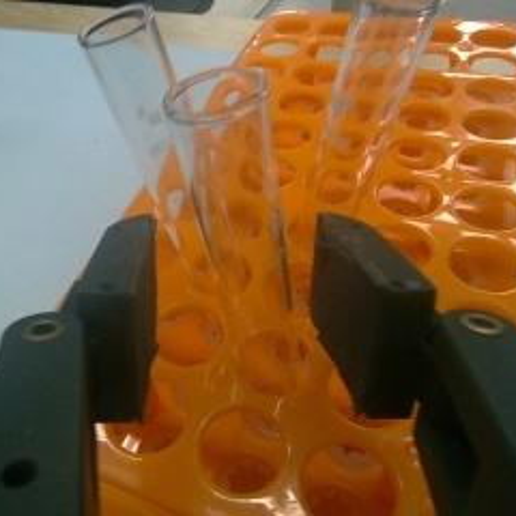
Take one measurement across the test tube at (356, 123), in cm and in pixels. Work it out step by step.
True span: about 1.4 cm
Edge pixels: (327, 113), (387, 135)
Span in the image = sqrt((387 - 327)^2 + (135 - 113)^2) = 64 px
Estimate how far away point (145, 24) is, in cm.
8.5
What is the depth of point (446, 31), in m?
0.213
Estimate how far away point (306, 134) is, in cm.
17.3
